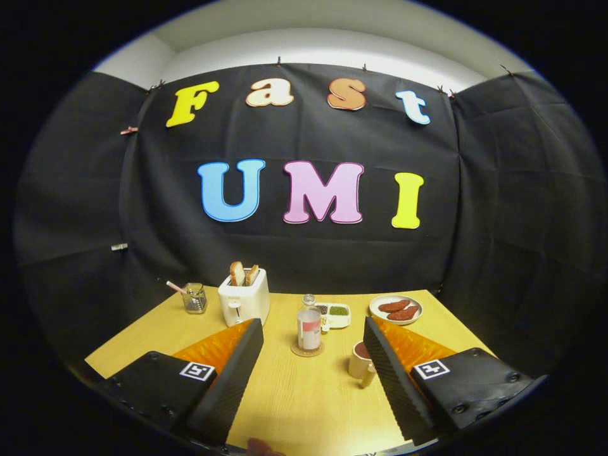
- How far is it from the spot at <335, 155> over to the toaster at <244, 298>, in millimetres? A rough figure will do. Leave out the unit.
= 755
- Can you tell how far the toaster at <244, 298> is from the camera, in millimetres? A rough figure will do. Leave out the unit.
= 566
- is the round coaster at <306, 349> behind the spot at <269, 340> depth-wise
= no
- Need depth of the spot at <142, 201> from the camera. Report lengths in millimetres. A rough figure will do. Leave out the unit.
= 868
- What depth does the camera see the spot at <443, 282> at, in millimetres? A rough figure will do. Leave out the unit.
= 972
- Tell which is farther away: the spot at <344, 329> or the spot at <335, 155>.
= spot at <335, 155>
- Range to the spot at <159, 228>, in millimetres? A rough figure will do. Leave out the unit.
= 892
